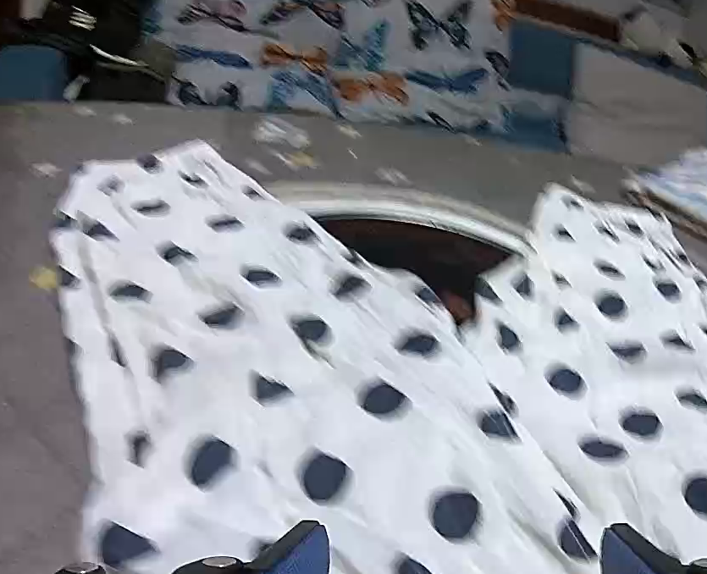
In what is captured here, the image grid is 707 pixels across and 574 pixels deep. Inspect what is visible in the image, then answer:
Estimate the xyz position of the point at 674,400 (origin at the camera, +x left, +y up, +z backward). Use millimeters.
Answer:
(-171, -58, -301)

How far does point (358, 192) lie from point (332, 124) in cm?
17.6

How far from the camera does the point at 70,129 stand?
558 millimetres

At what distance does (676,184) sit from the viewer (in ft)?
2.012

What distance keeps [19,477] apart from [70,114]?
1.581 feet

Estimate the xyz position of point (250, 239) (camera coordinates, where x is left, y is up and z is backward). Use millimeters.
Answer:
(65, 31, -391)

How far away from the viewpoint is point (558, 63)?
215.6 cm

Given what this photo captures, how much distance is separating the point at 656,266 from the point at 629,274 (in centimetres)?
3.9

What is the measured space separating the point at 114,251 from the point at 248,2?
5.907 ft

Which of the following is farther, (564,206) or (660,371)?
(564,206)

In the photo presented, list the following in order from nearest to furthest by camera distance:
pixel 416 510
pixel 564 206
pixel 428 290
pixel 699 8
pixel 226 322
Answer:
pixel 416 510
pixel 226 322
pixel 428 290
pixel 564 206
pixel 699 8

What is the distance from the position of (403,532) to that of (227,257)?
210 mm

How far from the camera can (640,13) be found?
2.267 metres

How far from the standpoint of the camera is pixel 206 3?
1.887 m

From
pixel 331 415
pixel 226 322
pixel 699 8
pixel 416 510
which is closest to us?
pixel 416 510

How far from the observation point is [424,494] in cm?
23.4

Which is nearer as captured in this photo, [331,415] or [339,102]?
[331,415]

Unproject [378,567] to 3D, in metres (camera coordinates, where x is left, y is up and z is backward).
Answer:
(-0.006, -0.095, -0.201)

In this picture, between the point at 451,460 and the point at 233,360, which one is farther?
the point at 233,360

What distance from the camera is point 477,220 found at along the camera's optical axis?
19.73 inches

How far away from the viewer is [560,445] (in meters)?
0.272

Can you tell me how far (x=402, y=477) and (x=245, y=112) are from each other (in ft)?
1.663

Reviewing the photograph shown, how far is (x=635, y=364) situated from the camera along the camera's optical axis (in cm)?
32.8
